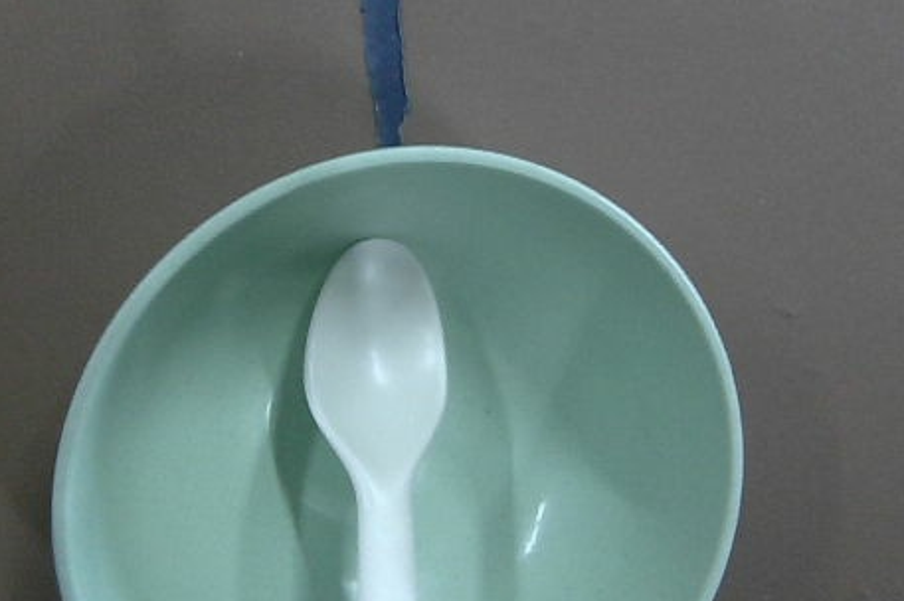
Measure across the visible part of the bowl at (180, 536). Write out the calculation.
Physical size ≈ 13.1 cm
Edges: (64, 429), (740, 429)
Size in the image = 740 - 64 = 676 px
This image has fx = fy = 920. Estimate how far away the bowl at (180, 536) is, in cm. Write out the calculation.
Depth = focal length · physical size / size in the image = 920 · 13.1 / 676 = 17.8 cm
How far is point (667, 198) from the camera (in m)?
0.24
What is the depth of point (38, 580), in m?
0.21
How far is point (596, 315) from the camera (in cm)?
20.9
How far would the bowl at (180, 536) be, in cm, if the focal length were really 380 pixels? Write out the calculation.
Depth = focal length · physical size / size in the image = 380 · 13.1 / 676 = 7.4 cm
